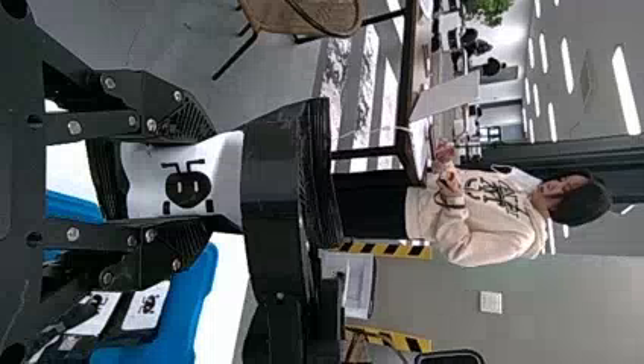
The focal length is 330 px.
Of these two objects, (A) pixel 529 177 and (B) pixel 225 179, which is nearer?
(B) pixel 225 179

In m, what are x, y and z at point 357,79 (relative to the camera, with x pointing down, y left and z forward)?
(-1.057, -0.367, 3.423)

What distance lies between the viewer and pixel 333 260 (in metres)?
2.523

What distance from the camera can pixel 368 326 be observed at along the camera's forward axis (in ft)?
7.754

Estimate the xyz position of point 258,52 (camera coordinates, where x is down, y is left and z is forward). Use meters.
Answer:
(-0.785, 0.387, 1.999)

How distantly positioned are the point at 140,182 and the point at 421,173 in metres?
1.302

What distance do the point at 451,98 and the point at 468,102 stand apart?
11.1cm

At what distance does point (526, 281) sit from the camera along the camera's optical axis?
2038mm

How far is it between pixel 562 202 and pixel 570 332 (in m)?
1.062

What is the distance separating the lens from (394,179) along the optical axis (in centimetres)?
158.3

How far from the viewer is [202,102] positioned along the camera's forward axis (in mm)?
1588

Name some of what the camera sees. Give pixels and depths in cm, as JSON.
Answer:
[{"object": "white-labelled black packet", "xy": [187, 186], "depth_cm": 14.7}]

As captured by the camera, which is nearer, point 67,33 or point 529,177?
point 67,33

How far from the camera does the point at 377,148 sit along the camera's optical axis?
1288mm

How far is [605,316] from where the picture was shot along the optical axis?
180.1 cm

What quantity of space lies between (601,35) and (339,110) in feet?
13.660

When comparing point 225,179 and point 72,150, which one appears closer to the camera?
point 225,179

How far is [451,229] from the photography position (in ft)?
4.348
